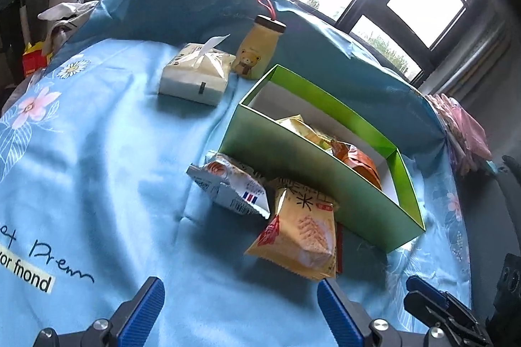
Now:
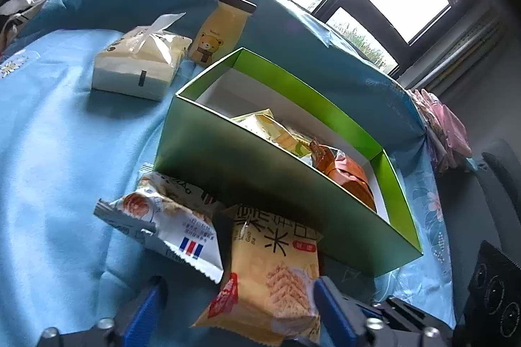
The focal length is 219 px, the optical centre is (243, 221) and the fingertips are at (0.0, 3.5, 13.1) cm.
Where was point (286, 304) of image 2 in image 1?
[311, 242]
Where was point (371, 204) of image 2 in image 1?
[377, 184]
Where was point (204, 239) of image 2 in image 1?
[258, 193]
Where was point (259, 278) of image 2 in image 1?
[293, 222]
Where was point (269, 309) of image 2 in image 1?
[299, 242]
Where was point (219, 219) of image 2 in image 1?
[266, 186]
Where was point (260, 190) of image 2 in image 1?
[294, 170]
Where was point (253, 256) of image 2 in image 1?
[289, 208]
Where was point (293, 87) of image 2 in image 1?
[319, 97]
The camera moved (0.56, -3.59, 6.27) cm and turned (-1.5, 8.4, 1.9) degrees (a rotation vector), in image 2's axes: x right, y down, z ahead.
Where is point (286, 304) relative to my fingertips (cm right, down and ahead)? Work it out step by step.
Match in image 1: (311, 242)
Lens distortion: small
Corrected for the turn = (311, 242) rotated by (1.5, -8.4, -1.9) degrees = (278, 234)
Disparity in y = 234 − 304 = -70 px
Pixels from centre = 234 − 221 = 13 px
Depth = (focal length × move down − pixels from centre × move ahead) / disparity = (219 × (-3.59) − 13 × 6.27) / (-70) = (-786.21 − 81.51) / (-70) = -867.72 / (-70) = 12.4 cm
Right of the camera ≈ 2.6 cm
Down from the camera ≈ 5.0 cm
Offset = (right, down, depth) − fingertips = (2.6, 5.0, 12.4) − (0.0, 3.5, 13.1) = (2.6, 1.5, -0.7) cm
Is that point where the fingertips would close? maybe
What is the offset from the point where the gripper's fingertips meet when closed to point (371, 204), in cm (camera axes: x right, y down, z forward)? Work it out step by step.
Match in image 1: (377, 184)
Lens distortion: too large to triangulate
Estimated depth ≈ 16.6 cm
Right of the camera ≈ 11.1 cm
Down from the camera ≈ -1.5 cm
Offset = (right, down, depth) − fingertips = (11.1, -1.5, 16.6) − (0.0, 3.5, 13.1) = (11.1, -5.0, 3.5) cm
Is that point where the fingertips would close? no
